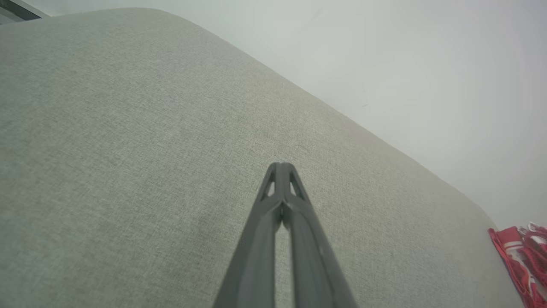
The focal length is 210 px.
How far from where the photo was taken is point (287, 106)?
329mm

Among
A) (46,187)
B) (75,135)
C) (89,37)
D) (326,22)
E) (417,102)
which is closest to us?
(46,187)

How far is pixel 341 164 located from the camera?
29.0 centimetres

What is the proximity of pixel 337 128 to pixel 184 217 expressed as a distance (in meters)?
0.296

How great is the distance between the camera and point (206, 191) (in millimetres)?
179

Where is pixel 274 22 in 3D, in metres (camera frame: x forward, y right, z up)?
(0.547, 0.001, 0.372)

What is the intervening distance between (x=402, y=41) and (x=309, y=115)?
407 mm

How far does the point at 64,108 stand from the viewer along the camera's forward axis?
0.539 ft

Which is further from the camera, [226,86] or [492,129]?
[492,129]

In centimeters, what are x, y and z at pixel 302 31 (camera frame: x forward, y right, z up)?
(55.1, 7.6, 35.0)

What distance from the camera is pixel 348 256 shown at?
20.4cm

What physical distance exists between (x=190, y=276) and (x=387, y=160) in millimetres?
374

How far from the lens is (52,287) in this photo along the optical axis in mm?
109

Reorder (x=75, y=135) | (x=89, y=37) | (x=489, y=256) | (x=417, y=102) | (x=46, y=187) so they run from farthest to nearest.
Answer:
1. (x=417, y=102)
2. (x=489, y=256)
3. (x=89, y=37)
4. (x=75, y=135)
5. (x=46, y=187)

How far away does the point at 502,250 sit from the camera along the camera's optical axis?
37.9 cm

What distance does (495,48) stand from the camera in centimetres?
50.1

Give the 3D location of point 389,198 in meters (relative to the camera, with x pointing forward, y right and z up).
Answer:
(0.298, 0.167, -0.053)

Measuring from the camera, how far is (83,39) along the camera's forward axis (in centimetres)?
22.5

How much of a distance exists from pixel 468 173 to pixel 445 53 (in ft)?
1.525

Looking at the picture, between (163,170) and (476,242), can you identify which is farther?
(476,242)

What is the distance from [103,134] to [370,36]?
2.036 feet

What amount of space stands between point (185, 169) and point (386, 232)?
0.240m

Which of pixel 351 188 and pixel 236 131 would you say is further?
pixel 351 188
